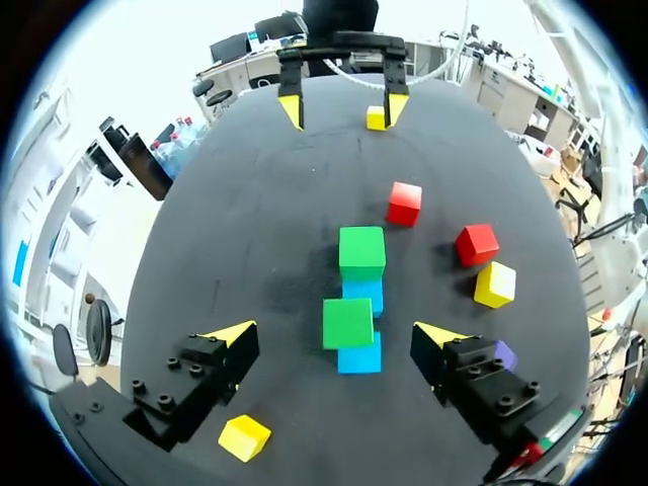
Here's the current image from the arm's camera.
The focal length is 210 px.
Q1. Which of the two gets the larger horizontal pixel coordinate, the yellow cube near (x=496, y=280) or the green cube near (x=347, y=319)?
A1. the yellow cube

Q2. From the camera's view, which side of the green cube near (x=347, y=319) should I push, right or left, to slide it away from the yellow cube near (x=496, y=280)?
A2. right

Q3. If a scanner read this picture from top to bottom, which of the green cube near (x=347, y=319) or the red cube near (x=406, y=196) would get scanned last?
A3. the green cube

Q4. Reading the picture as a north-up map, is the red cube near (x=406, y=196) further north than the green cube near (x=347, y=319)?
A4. yes

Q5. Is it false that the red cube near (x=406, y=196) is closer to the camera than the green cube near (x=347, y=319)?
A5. yes

